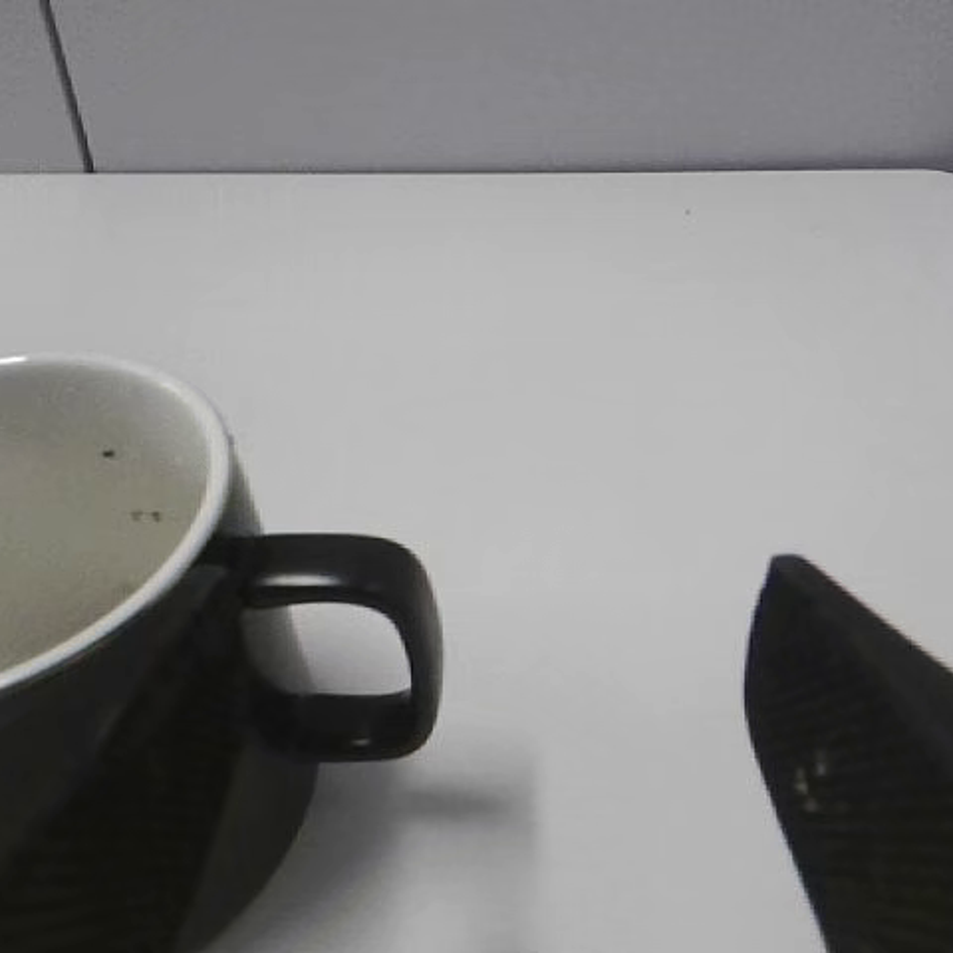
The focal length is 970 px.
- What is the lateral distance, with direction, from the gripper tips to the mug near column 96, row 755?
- That's 1.3 in to the left.
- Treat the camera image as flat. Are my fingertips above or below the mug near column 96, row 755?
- The fingertips appear above the mug near column 96, row 755 in the camera image.
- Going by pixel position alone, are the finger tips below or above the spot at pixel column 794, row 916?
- The finger tips appear above the spot at pixel column 794, row 916 in the shot.
